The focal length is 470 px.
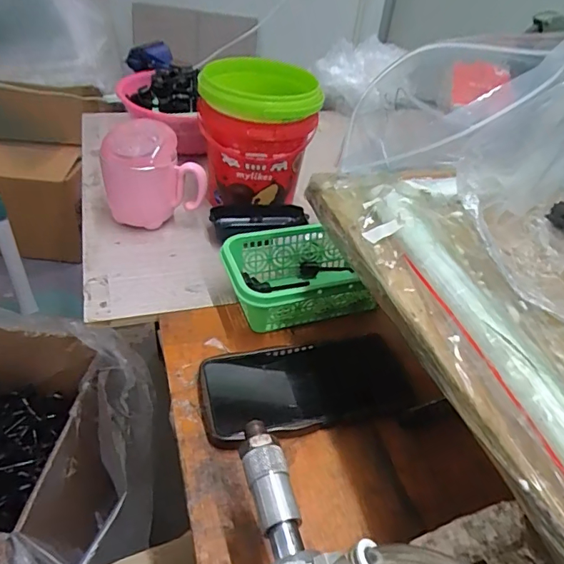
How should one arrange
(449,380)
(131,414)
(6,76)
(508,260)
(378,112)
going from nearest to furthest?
(449,380) < (508,260) < (378,112) < (131,414) < (6,76)

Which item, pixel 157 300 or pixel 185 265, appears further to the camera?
pixel 185 265

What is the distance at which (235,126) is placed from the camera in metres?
0.48

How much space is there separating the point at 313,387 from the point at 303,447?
0.05 metres

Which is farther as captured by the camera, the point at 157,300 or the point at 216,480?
the point at 157,300

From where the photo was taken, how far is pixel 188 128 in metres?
0.62

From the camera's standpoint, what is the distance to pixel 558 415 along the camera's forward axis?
199mm

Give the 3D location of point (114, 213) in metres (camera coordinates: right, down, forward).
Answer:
(-0.189, -0.078, 0.533)

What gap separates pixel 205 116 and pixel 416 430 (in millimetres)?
379

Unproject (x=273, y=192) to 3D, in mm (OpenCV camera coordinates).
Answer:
(-10, -104, 544)

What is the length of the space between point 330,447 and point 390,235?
0.16m

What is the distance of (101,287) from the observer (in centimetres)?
45.7

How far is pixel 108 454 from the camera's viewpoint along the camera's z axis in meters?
0.59

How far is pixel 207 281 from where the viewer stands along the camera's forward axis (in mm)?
477

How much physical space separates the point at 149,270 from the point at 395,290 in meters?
0.29

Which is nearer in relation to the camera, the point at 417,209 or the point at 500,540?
the point at 500,540

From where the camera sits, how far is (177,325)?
425mm

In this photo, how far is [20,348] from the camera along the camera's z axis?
0.77 meters

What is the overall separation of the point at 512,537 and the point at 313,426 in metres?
0.14

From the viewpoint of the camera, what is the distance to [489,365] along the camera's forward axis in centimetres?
22.6

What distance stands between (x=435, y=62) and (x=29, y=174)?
3.751ft

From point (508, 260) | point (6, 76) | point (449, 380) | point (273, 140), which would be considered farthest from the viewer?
point (6, 76)

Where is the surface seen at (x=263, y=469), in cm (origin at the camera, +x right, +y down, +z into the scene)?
(-1.0, 10.1, 25.4)
